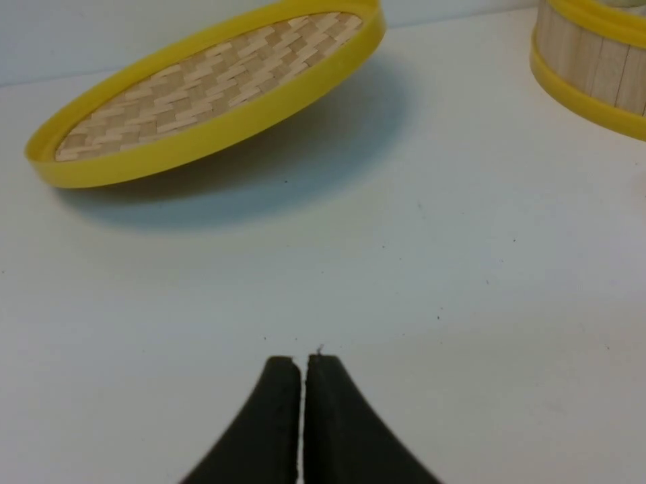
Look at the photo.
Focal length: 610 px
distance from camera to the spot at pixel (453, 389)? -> Somewhere near 10.8 in.
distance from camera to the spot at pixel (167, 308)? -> Somewhere near 12.8 in.
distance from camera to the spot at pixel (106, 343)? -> Somewhere near 12.2 in.
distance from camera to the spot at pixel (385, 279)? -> Somewhere near 12.9 in.
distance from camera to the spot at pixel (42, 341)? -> Somewhere near 12.4 in.
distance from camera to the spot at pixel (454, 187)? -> Somewhere near 15.1 in.
